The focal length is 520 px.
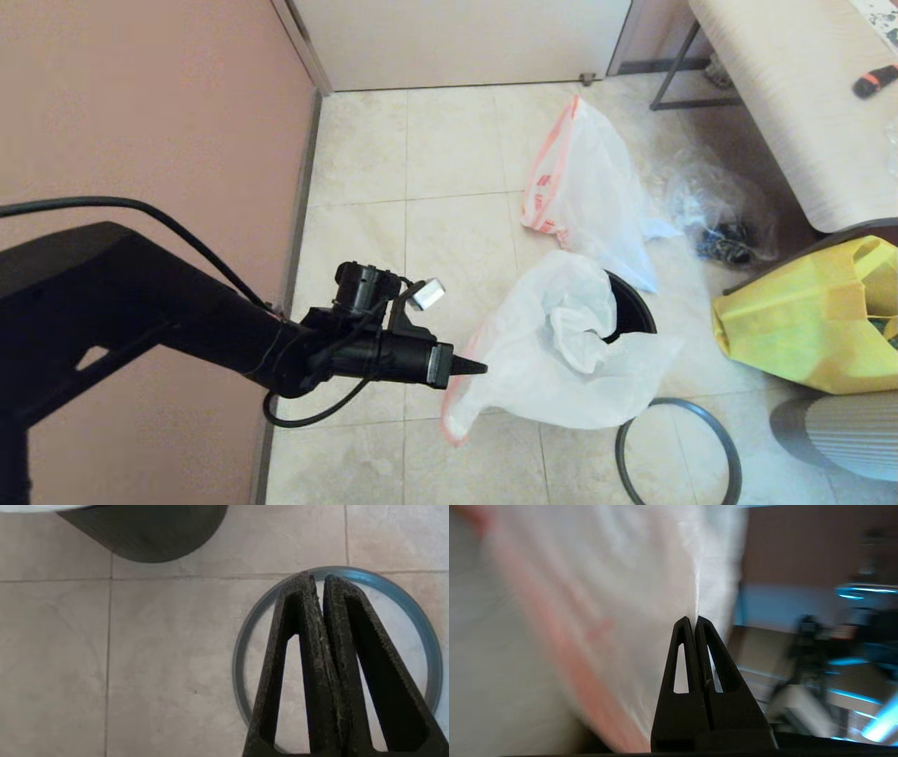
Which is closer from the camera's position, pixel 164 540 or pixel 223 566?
pixel 164 540

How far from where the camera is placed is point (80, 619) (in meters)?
0.683

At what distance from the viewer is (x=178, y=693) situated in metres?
0.656

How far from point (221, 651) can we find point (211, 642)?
1.8cm

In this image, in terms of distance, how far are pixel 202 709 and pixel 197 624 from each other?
107 mm

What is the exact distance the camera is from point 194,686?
0.654 m

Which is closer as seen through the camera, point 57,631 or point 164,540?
point 164,540

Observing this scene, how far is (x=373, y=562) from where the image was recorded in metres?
0.644

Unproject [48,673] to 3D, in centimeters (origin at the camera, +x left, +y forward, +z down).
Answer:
(22.1, 67.8, 5.3)

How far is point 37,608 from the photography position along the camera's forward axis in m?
0.691

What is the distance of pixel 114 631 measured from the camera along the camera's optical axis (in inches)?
26.61

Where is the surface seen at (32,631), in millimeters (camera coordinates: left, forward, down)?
(245, 687, 0)

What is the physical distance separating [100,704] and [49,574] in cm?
18.5

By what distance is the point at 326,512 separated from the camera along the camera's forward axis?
25.98 inches

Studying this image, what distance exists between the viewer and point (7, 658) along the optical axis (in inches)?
26.99

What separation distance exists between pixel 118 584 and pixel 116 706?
0.156 metres

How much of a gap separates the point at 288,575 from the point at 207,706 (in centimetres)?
19.5

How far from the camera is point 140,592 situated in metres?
0.679

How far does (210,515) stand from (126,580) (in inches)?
6.20

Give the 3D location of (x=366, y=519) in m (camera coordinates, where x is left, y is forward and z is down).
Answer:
(-0.186, 0.652, -0.146)

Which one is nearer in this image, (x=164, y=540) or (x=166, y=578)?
(x=164, y=540)
